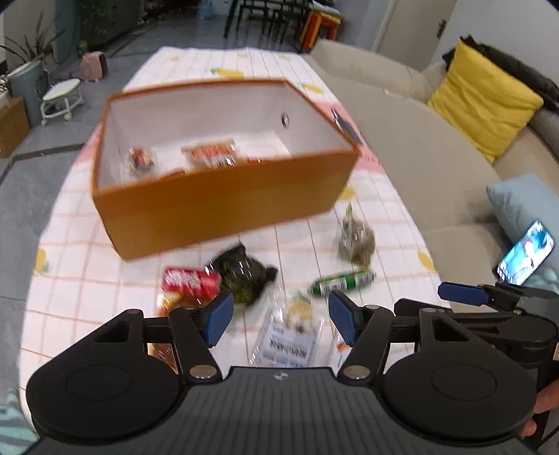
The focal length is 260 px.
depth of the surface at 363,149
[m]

0.503 metres

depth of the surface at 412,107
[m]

0.803 metres

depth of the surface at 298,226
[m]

0.350 metres

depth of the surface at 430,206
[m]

0.472 metres

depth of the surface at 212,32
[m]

2.522 metres

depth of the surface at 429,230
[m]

0.438 metres

